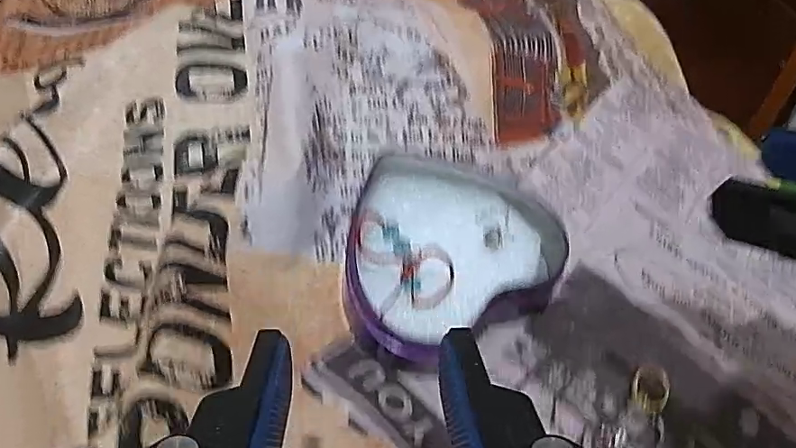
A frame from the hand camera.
How wide do my fingers need to spread to hold the heart-shaped box at x=457, y=249? Give it in cm. Number only. -> 9.4
Where in the image do you see the printed blanket, and how far from the camera (in cm)? -> x=150, y=168, 27.3 cm
